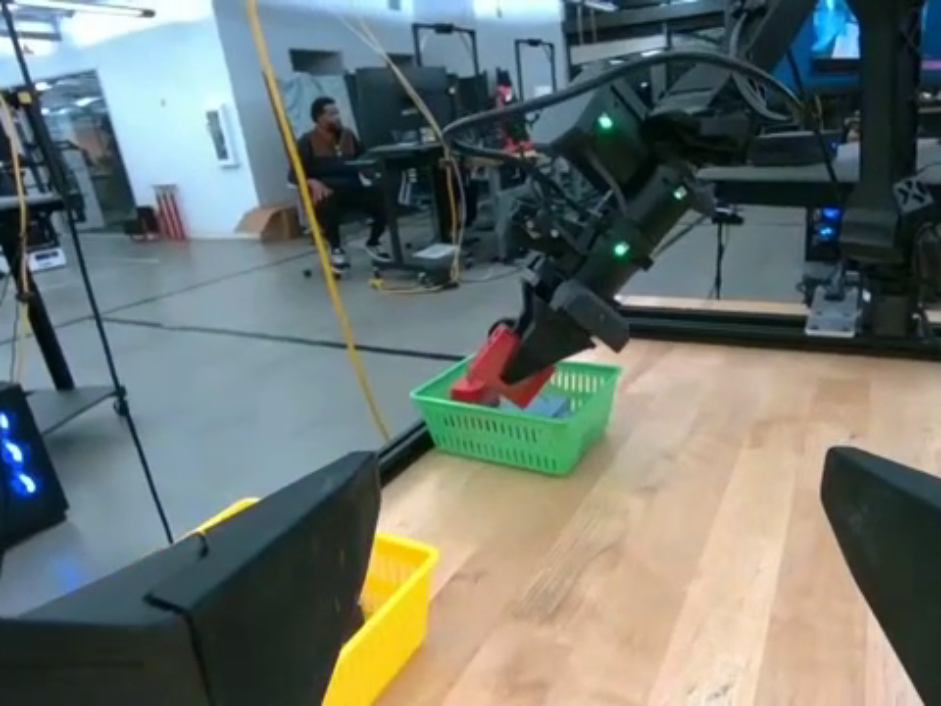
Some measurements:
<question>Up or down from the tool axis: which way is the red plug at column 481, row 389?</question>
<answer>Down.</answer>
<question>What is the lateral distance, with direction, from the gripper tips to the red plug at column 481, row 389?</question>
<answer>Left: 6.2 centimetres.</answer>
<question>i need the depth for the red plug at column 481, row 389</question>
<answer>54.0 centimetres.</answer>
